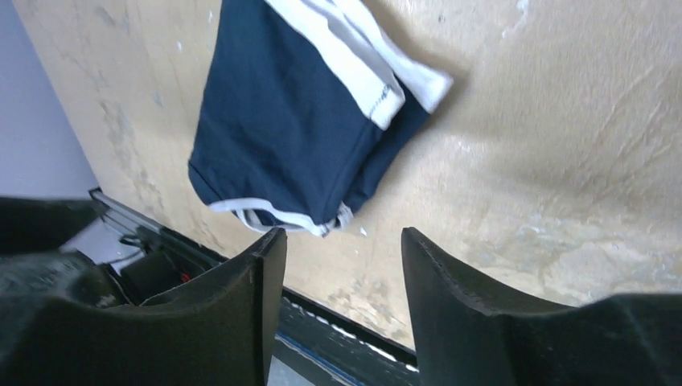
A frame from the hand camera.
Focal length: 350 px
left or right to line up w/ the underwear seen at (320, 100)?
left

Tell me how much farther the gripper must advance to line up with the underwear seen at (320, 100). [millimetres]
88

